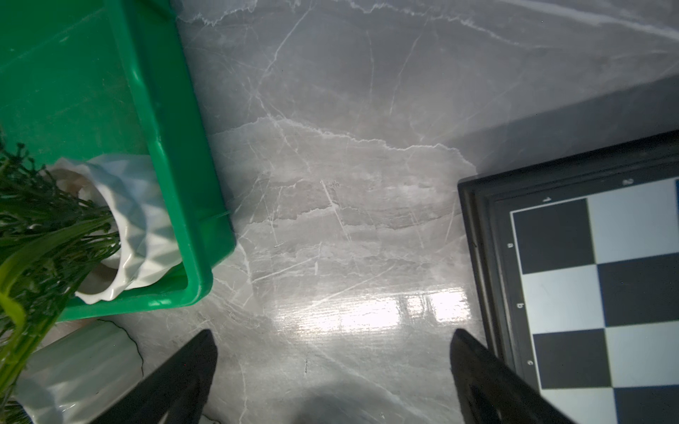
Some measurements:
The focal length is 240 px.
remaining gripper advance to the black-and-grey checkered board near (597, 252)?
Approx. 4.3 cm.
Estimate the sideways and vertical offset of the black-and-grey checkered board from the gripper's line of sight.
14.2 cm right, then 1.0 cm up.
